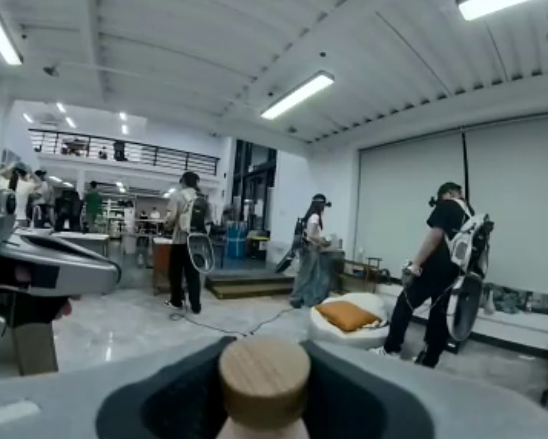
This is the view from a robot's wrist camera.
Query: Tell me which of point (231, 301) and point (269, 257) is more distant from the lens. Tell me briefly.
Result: Point (269, 257), it's more distant.
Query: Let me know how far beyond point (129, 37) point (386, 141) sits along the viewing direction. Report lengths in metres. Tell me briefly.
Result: Approximately 1.7 meters.
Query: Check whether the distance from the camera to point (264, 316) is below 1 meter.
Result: Nope.
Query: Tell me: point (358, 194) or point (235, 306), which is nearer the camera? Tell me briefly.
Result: Point (235, 306) sits closer.
